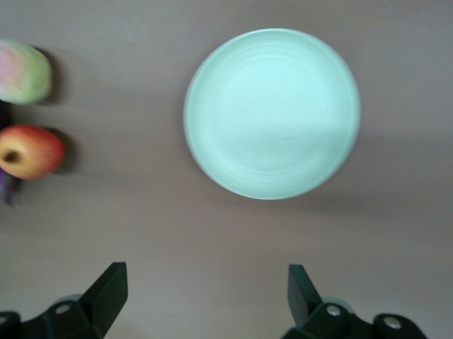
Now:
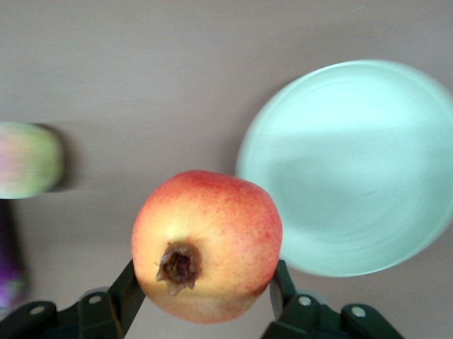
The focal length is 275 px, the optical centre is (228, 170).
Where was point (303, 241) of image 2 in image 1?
[232, 169]
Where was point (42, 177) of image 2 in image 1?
[35, 89]
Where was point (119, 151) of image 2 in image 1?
[98, 78]
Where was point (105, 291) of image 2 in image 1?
on the gripper
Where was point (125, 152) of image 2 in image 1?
[102, 80]
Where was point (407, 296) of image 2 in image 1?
[308, 225]
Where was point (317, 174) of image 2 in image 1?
[247, 117]
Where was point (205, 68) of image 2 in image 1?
[169, 20]
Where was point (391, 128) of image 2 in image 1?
[307, 88]
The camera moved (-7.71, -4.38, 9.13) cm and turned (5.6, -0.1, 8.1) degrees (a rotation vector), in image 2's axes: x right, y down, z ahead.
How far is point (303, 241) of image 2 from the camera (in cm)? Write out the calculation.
Match in image 1: (232, 169)
Lens distortion: small
Corrected for the turn = (232, 169) rotated by (-5.6, 0.1, -8.1) degrees = (234, 195)
Parallax in x = 234 − 303 = -69 px
Pixels from centre = 234 − 228 = 6 px
Depth = (focal length × move right − pixels from centre × move ahead) / parallax = (275 × (-7.71) − 6 × 9.13) / (-69) = (-2120.25 − 54.78) / (-69) = -2175.03 / (-69) = 31.5 cm
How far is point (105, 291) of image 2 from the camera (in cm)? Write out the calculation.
Match in image 1: it moves with the camera, so can't triangulate
Depth by eye ≈ 11.9 cm
